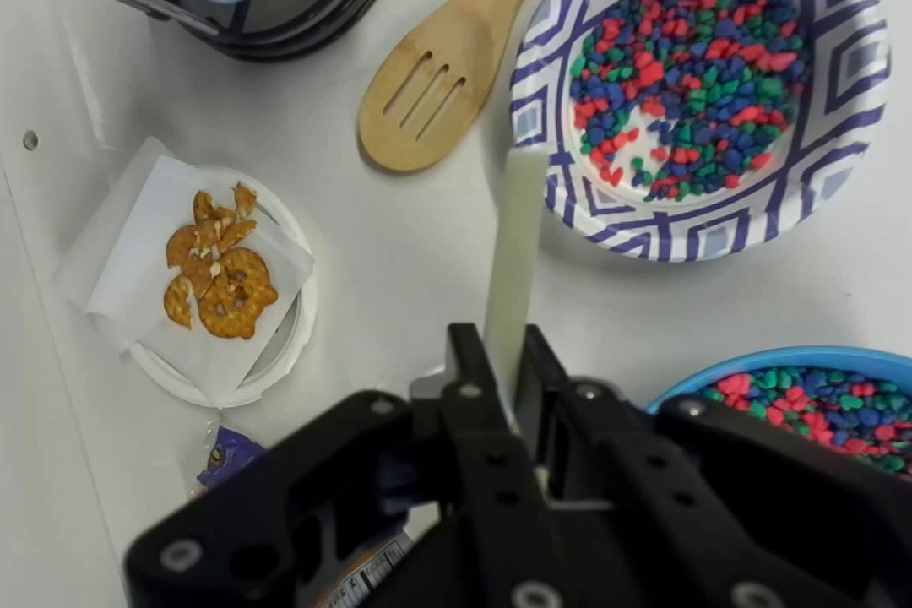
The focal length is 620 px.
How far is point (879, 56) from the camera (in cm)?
24.7
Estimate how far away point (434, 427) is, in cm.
12.4
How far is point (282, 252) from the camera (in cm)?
37.4
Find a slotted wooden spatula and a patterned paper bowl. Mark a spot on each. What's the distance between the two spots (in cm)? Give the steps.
Slotted wooden spatula: pixel (430, 87), depth ≈ 34.0 cm
Patterned paper bowl: pixel (708, 226), depth ≈ 28.1 cm
Gap across the image ≈ 14.7 cm
Depth gap = 34.0 - 28.1 = 5.9 cm
Distance = √(gap across the image² + depth gap²) = √(14.7² + 5.9²) = 15.8 cm
